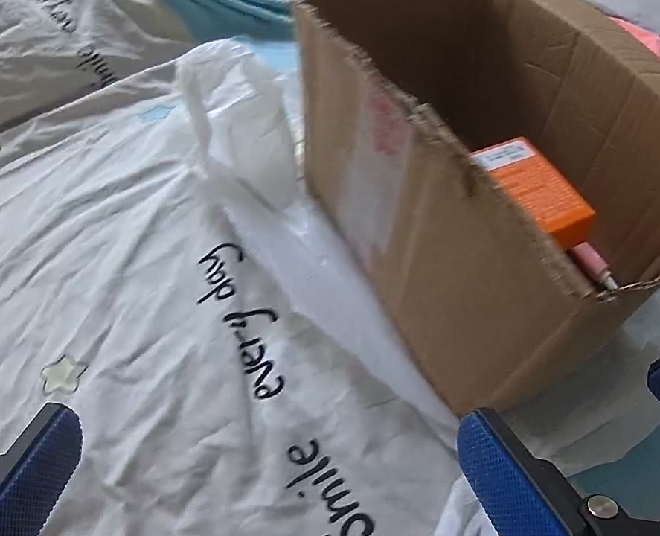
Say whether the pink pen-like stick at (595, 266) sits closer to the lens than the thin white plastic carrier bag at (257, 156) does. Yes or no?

yes

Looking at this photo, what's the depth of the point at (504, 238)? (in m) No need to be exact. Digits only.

0.15

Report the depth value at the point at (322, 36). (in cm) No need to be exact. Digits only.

21

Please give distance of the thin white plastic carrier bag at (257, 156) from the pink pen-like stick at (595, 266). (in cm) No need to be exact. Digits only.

26

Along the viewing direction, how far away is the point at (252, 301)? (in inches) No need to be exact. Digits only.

12

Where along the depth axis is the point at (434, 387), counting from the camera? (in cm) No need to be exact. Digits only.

26

